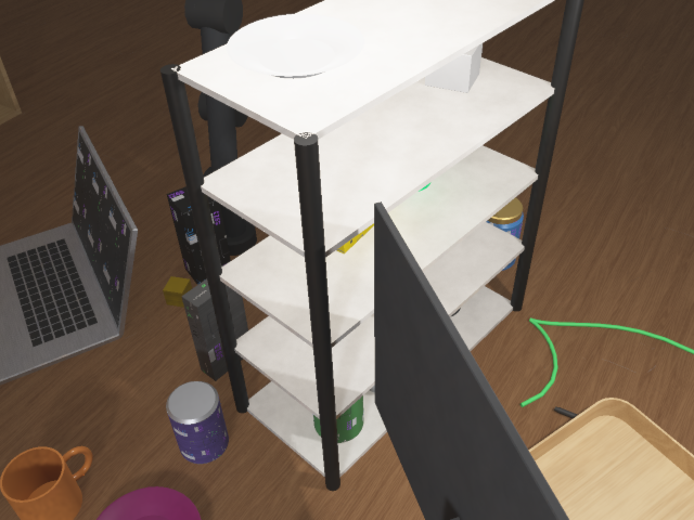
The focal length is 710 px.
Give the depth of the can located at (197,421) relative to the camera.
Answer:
978 millimetres
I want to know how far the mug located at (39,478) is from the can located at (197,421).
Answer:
254 millimetres
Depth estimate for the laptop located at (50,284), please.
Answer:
1324 millimetres
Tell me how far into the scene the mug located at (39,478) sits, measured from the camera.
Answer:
1016 millimetres
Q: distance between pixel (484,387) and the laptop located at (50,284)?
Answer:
1022 millimetres
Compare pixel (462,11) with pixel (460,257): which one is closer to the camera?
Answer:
pixel (462,11)
